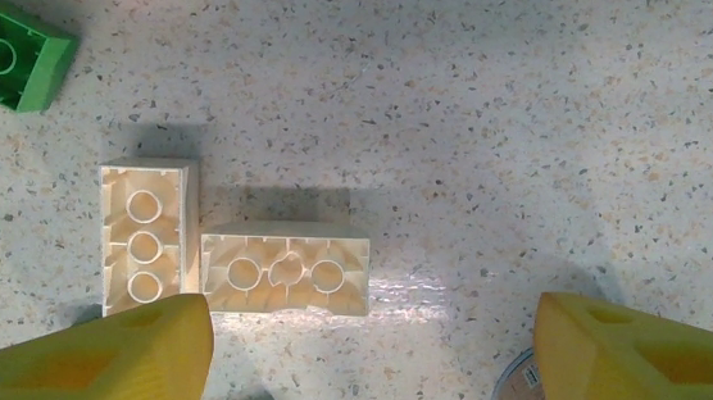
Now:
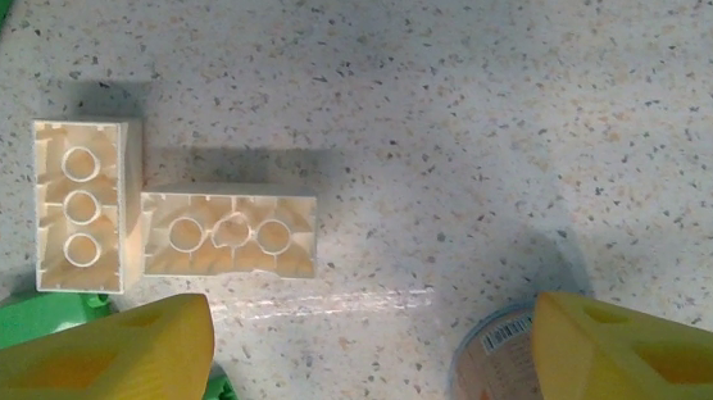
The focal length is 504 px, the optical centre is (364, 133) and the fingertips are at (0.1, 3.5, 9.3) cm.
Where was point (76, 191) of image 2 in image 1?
[139, 232]
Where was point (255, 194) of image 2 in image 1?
[309, 236]
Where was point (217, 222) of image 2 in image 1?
[273, 262]
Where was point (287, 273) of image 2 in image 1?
[339, 310]
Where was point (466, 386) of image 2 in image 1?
out of view
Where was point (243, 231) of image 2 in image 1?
[296, 268]
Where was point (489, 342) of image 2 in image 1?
[532, 375]
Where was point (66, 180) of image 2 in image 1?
[129, 220]
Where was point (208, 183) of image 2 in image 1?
[261, 222]
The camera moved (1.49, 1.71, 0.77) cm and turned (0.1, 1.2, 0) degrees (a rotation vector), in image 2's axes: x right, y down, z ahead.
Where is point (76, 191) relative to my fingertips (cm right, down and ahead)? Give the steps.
Same point in image 1: (139, 232)
Lens distortion: small
With the camera's turn undone = (139, 232) rotated by (-0.1, -1.2, 0) degrees = (126, 234)
Disparity in x = 126 − 76 = 50 px
Pixels from centre = 126 − 364 = -238 px
Depth = (focal length × move right − pixels from centre × move ahead) / disparity = (504 × 1.49 − (-238) × 0.77) / 50 = (750.96 − (-183.26)) / 50 = 934.22 / 50 = 18.7 cm
Right of the camera = (x − centre x) × depth / focal length = (76 − 364) × 18.7 / 504 = -10.7 cm
Down from the camera = (y − centre y) × depth / focal length = (191 − 133) × 18.7 / 504 = 2.2 cm
From the fingertips = (right, down, depth) − fingertips = (-10.7, 2.2, 18.7) − (0.1, 3.5, 9.3) = (-10.8, -1.3, 9.4) cm
Between the fingers? no
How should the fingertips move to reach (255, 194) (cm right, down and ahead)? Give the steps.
Same point in image 1: (309, 236)
Lens distortion: small
With the camera's turn undone = (309, 236) rotated by (-0.1, -1.2, 0) degrees = (298, 237)
Disparity in x = 298 − 255 = 43 px
Pixels from centre = 298 − 364 = -66 px
Depth = (focal length × move right − pixels from centre × move ahead) / disparity = (504 × 1.49 − (-66) × 0.77) / 43 = (750.96 − (-50.82)) / 43 = 801.78 / 43 = 18.6 cm
Right of the camera = (x − centre x) × depth / focal length = (255 − 364) × 18.6 / 504 = -4.0 cm
Down from the camera = (y − centre y) × depth / focal length = (194 − 133) × 18.6 / 504 = 2.3 cm
From the fingertips = (right, down, depth) − fingertips = (-4.0, 2.3, 18.6) − (0.1, 3.5, 9.3) = (-4.1, -1.2, 9.3) cm
Between the fingers? no
